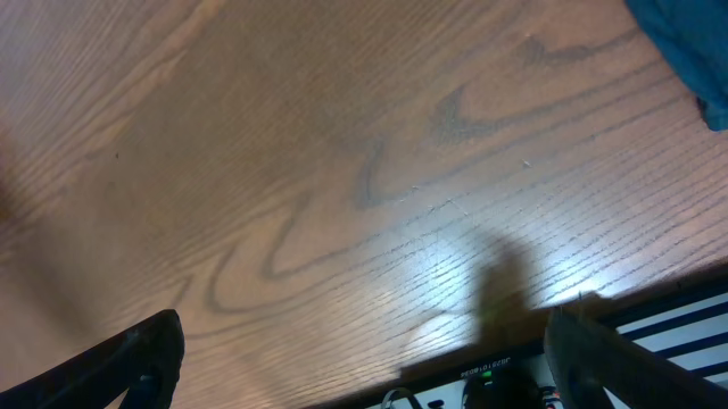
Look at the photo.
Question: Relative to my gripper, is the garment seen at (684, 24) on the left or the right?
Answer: Right.

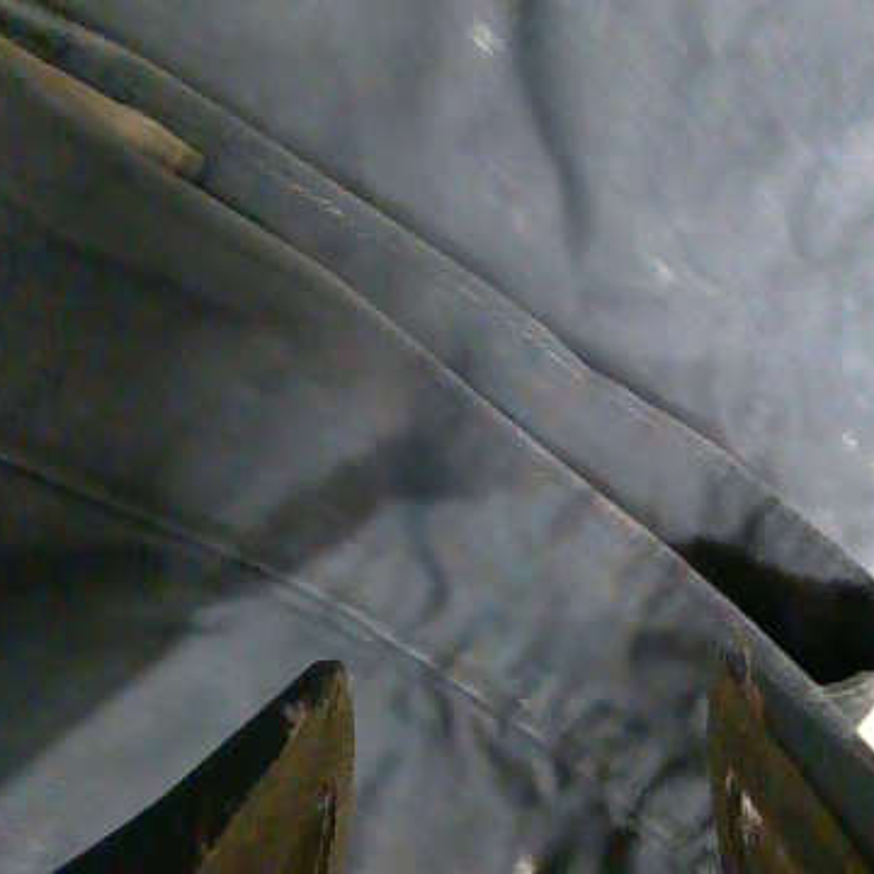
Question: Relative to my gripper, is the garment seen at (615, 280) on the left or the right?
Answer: Right.

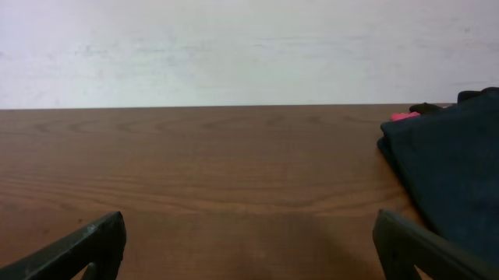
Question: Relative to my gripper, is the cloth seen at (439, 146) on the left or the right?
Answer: Right.

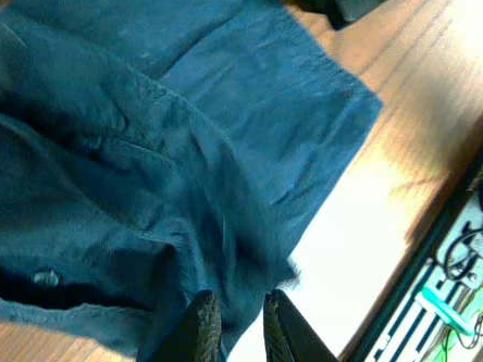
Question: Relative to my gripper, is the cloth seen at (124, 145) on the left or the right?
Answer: Left.

